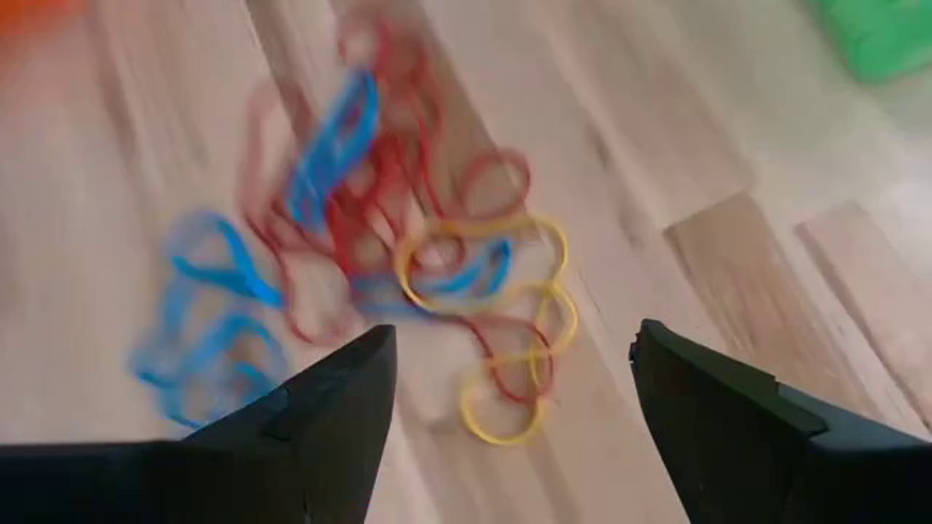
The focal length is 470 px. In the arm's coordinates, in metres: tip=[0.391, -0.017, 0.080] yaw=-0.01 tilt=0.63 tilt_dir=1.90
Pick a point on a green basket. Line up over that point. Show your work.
Green basket: pixel (881, 28)
Spot straight below the gripper: (551, 355)
Error right in the image ≈ 0.127 m
Error up in the image ≈ 0.117 m
Image right, in the arm's axes = (cos(yaw), sin(yaw)) = (cos(-0.01), sin(-0.01)) = (1.000, -0.010)
Image up, in the arm's axes = (-sin(yaw), cos(yaw)) = (0.010, 1.000)
Move = error right × image right + error up × image up = 0.127 × (1.000, -0.010) + 0.117 × (0.010, 1.000) = (0.128, 0.116) m
Goal = tip + move = (0.391, -0.017) + (0.128, 0.116) = (0.519, 0.099) m
Length of the move = √(0.128² + 0.116²) = 0.173 m
Lined up before the move (within 0.02 m)? 0.173 ≥ 0.02, so no
